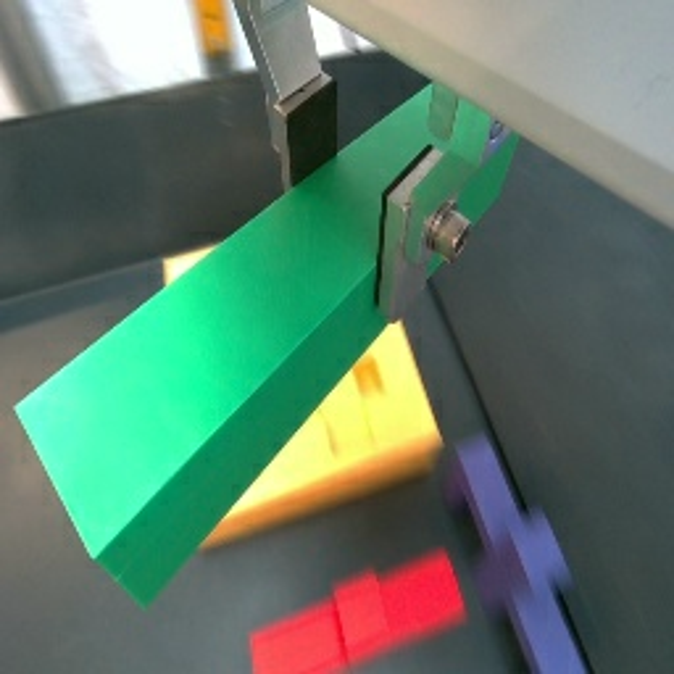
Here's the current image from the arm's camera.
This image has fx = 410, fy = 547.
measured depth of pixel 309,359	126mm
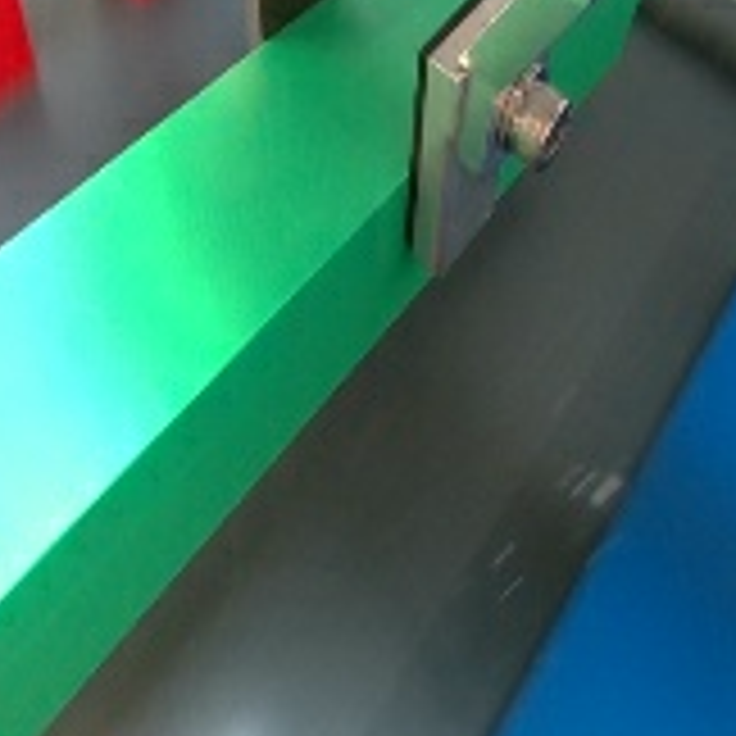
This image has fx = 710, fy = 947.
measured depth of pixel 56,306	111mm
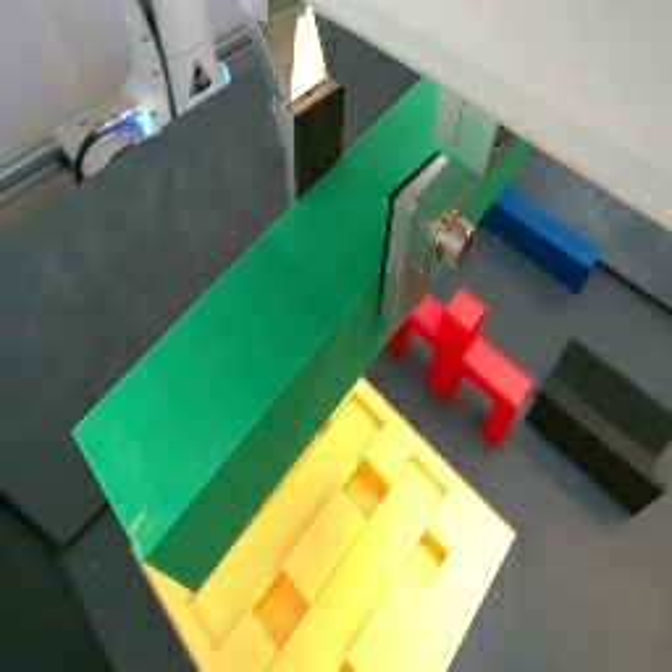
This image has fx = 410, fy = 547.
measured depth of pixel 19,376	367mm
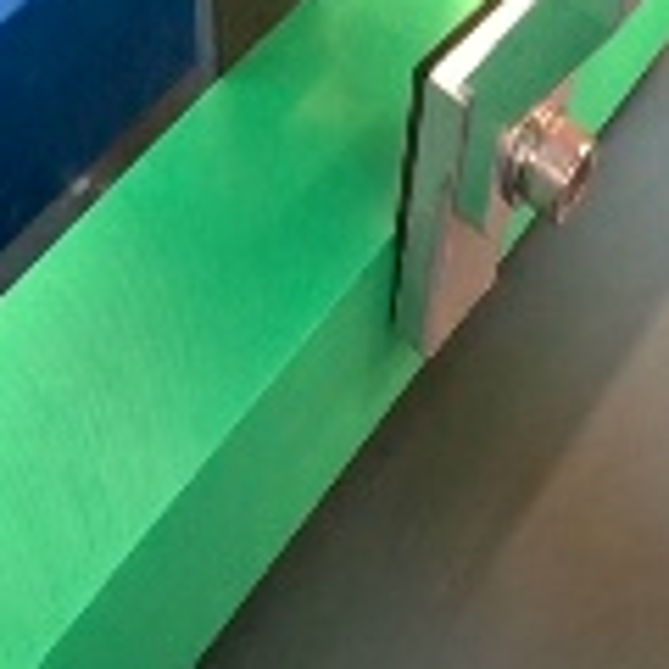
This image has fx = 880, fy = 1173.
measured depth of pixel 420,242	139mm
